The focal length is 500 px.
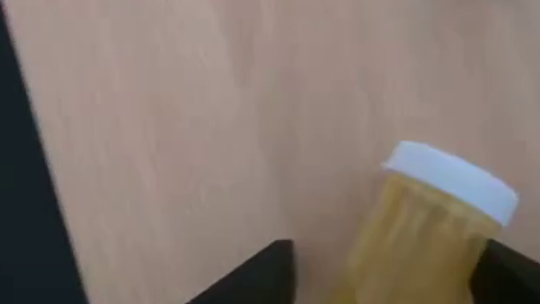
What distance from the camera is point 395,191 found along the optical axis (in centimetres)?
9.7

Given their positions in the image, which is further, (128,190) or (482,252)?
(128,190)

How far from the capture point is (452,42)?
0.114 m

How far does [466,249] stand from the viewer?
9.3 cm

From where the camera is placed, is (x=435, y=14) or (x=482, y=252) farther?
(x=435, y=14)

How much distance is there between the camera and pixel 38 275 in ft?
0.381

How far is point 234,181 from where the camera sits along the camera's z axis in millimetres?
114

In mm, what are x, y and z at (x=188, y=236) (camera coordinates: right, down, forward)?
(-18, 19, 113)

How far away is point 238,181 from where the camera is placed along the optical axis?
0.375ft

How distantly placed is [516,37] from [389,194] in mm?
52

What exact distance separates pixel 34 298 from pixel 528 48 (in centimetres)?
12.8

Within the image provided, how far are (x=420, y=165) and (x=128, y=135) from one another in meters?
0.067

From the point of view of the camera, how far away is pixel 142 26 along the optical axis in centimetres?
12.3

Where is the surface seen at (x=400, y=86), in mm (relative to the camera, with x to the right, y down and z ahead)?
(31, -15, 114)

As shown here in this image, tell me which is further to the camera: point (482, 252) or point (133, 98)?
point (133, 98)

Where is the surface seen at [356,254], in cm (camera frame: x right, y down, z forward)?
(1.8, 2.1, 10.0)

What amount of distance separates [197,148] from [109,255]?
3.1 centimetres

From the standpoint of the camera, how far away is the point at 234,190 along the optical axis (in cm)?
11.4

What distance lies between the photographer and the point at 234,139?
116 millimetres
